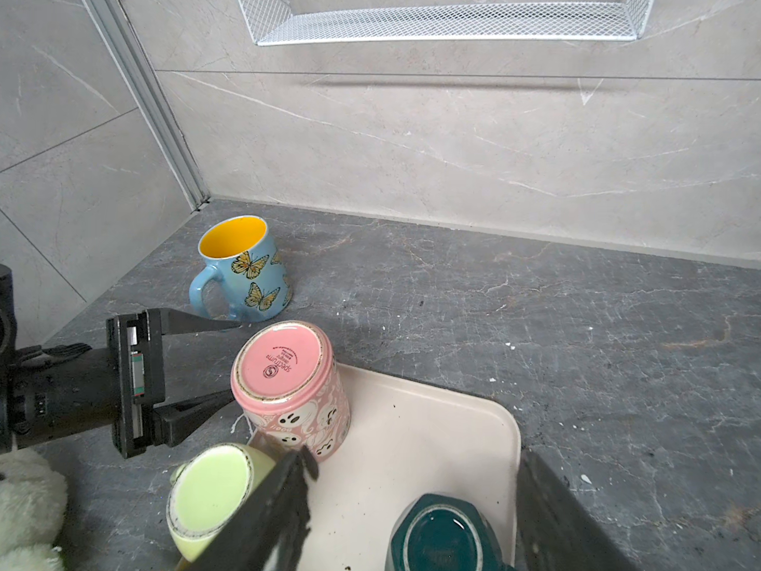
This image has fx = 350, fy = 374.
To slide the upright blue mug located at (x=248, y=272) toward the upturned teal mug located at (x=442, y=543), which way do I push it, right or left, from the camera's view? Right.
To carry something from the upturned teal mug located at (x=442, y=543) over to the pink mug located at (x=285, y=365), which direction in the camera image does the arm travel, right or left? Left.
Which side of the photo is the upright blue mug located at (x=248, y=272) on, left or right? Left.
To close the sideways distance to the green mug located at (x=210, y=493), should the arm shift left or right as seen by the wrist camera? Left.
With a left-right mirroring error, which side of the gripper would the pink mug located at (x=285, y=365) show up on in the camera image, right or left? Right.
Is 'go left' good advice for getting the gripper to the green mug located at (x=210, y=493), judging by the camera view? Yes.
